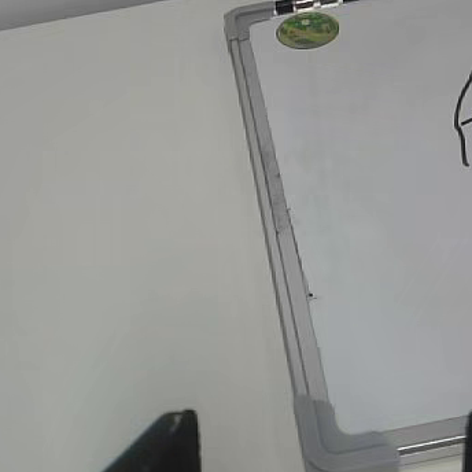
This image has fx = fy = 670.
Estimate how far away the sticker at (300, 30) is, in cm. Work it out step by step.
Actual size ≈ 5.3 cm
Endpoints: (277, 30), (338, 30)
Apparent size = 338 − 277 = 61 px
Depth = focal length × actual size / apparent size = 670 × 5.3 / 61 = 58.2 cm
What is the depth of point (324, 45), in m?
0.579
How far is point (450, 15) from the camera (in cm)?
58.8
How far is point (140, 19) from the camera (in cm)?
63.7
